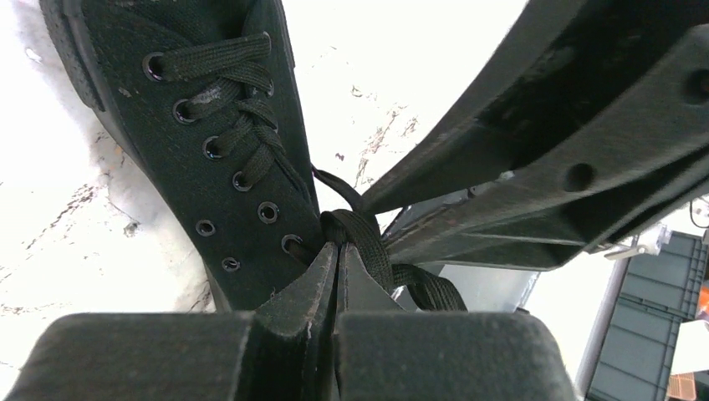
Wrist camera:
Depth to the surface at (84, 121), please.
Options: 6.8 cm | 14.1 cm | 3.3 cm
14.1 cm
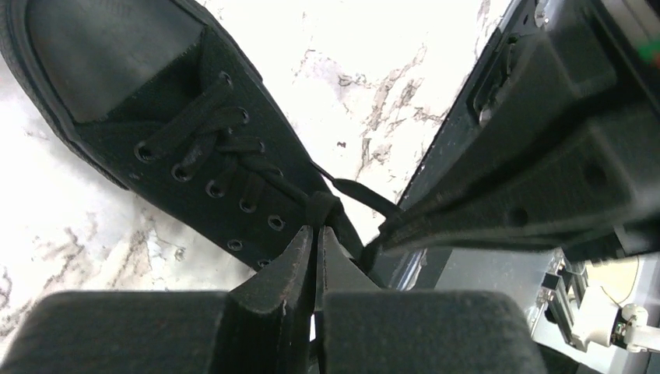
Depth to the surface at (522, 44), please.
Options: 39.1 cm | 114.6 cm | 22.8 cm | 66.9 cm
39.1 cm
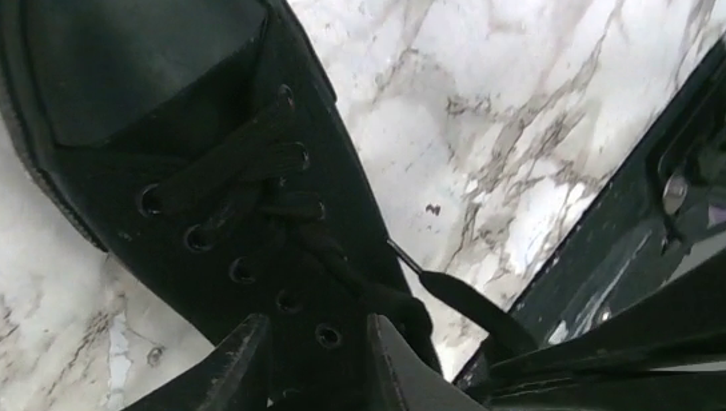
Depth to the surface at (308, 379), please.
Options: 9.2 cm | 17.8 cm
17.8 cm
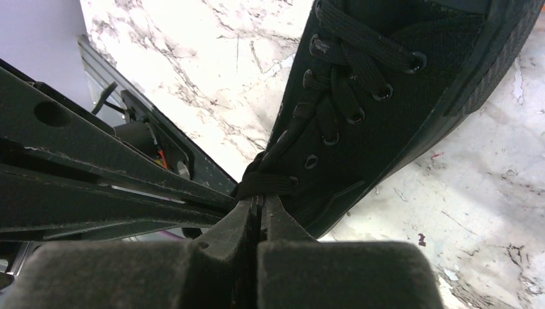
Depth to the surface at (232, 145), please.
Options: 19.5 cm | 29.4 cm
29.4 cm
